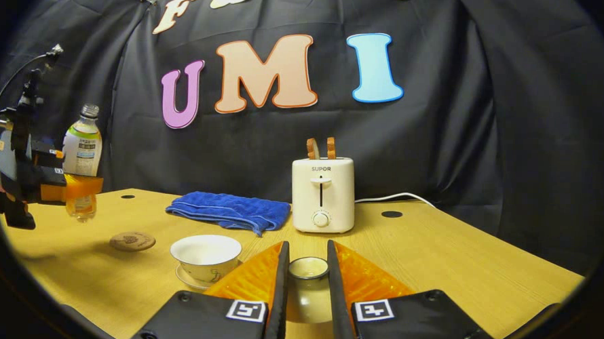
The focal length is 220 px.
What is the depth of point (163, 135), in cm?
82.9
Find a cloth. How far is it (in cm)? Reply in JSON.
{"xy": [239, 213], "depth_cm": 47.9}
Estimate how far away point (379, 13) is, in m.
0.671
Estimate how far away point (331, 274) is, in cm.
9.8
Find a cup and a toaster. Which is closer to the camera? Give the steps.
Cup: pixel (205, 253), depth ≈ 22.9 cm
Toaster: pixel (324, 177), depth ≈ 40.4 cm
Compare the depths: 22.9 < 40.4
Answer: cup
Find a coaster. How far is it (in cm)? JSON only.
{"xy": [142, 241], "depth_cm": 28.1}
